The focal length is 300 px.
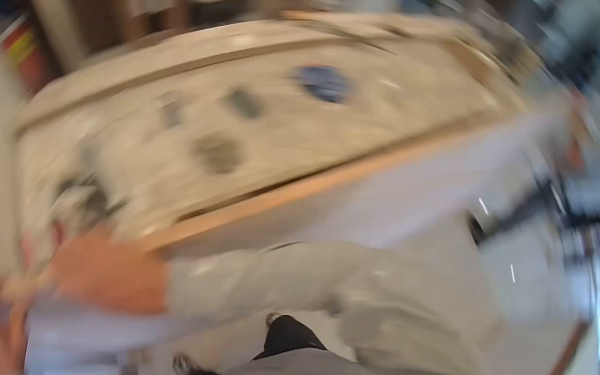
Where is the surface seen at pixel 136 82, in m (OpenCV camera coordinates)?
(-0.472, -0.323, 0.749)

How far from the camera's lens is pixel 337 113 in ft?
2.853

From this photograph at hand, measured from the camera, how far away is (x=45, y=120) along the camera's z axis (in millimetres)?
623

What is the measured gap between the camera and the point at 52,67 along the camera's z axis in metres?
1.236

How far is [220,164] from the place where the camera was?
71.0cm

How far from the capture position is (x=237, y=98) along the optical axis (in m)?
0.803

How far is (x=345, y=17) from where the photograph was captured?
105.6 cm

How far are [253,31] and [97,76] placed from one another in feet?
1.765

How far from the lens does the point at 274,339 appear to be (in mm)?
950

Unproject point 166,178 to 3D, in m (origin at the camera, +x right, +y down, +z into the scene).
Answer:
(-0.317, -0.023, 0.660)

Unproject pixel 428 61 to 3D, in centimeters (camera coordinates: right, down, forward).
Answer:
(55.6, -52.8, 109.7)

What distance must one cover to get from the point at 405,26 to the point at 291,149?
87.5 centimetres

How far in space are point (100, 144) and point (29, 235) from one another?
0.314 metres

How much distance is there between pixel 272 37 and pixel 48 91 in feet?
2.561

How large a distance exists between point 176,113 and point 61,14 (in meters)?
1.473

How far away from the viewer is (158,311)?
0.868 feet

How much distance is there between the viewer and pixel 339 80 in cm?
91.9

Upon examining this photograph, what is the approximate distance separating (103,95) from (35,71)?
984 millimetres
